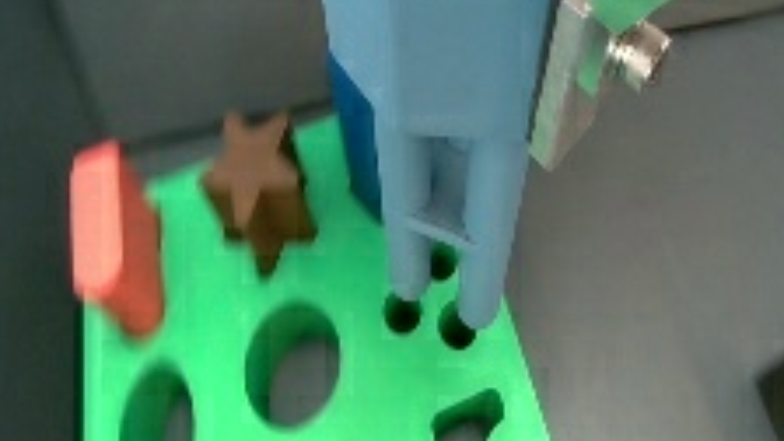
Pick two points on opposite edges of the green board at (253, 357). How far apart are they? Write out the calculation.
Real size ≈ 23.8 cm
Edge pixels: (85, 357), (519, 357)
Size in the image = 519 − 85 = 434 px
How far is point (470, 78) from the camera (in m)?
0.14
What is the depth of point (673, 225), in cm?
38.2
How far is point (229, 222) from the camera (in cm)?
31.3
